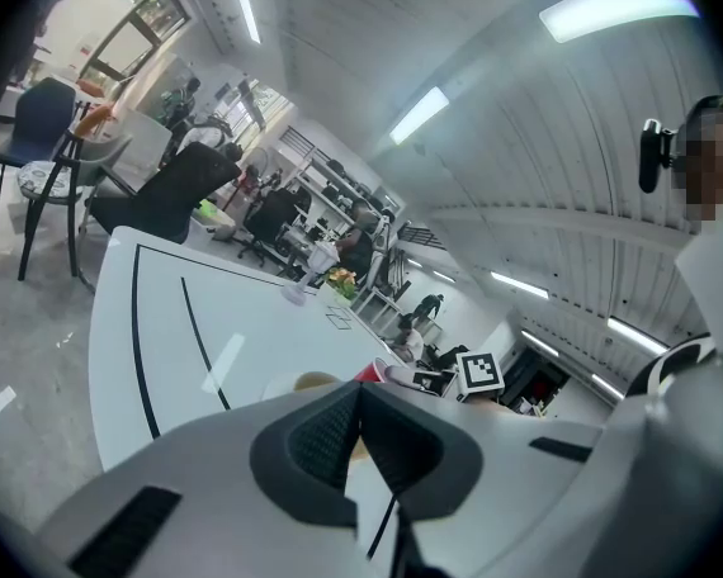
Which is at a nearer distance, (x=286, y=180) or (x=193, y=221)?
(x=193, y=221)

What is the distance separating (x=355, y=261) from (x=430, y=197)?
2.554 meters

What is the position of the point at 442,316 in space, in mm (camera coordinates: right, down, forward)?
(1951, 660, 4440)

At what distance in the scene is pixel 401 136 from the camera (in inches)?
78.92

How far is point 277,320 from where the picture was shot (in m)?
0.374

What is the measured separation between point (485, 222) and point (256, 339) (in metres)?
3.496

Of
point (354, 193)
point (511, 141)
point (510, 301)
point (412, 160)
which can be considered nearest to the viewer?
point (511, 141)

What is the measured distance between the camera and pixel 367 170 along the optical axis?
3.860 m

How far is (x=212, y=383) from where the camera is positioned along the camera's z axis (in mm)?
165

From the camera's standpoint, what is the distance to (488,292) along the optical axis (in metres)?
4.208

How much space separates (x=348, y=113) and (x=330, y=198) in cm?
150.2

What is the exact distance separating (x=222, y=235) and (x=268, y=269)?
2.569 ft

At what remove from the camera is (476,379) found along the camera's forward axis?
0.808 ft

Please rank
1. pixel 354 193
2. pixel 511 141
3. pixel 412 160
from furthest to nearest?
pixel 354 193, pixel 412 160, pixel 511 141

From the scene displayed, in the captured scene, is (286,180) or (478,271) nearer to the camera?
(286,180)

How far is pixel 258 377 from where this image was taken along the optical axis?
0.731 ft

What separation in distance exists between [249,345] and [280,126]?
16.537 feet

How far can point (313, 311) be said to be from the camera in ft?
1.807

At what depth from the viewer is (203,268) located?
31.1 centimetres

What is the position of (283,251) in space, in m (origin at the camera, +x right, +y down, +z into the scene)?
(-1.255, -0.607, 2.931)

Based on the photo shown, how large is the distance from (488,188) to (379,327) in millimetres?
3388

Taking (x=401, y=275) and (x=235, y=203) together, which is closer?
(x=235, y=203)

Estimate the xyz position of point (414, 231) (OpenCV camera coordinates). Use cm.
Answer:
(136.6, -149.8, 478.5)
